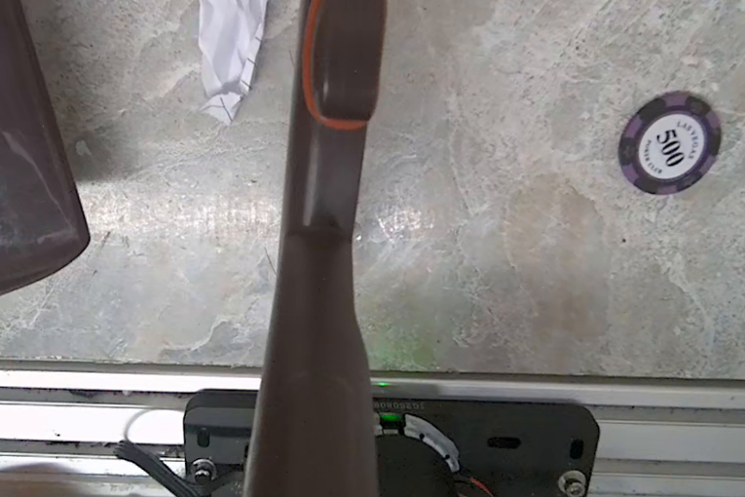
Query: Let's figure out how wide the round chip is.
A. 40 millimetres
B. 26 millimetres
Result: A
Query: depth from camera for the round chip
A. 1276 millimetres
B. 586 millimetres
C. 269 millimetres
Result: C
